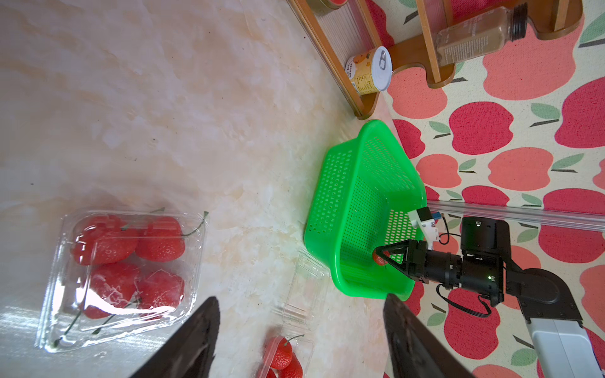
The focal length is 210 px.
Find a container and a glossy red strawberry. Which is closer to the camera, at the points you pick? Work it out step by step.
Container: at (370, 186), depth ≈ 53.0 cm
Glossy red strawberry: at (108, 242), depth ≈ 16.5 cm
Compare the depths: 16.5 < 53.0
Closer to the camera: glossy red strawberry
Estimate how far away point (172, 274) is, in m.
0.20
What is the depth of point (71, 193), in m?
0.17
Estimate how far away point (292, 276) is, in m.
0.36
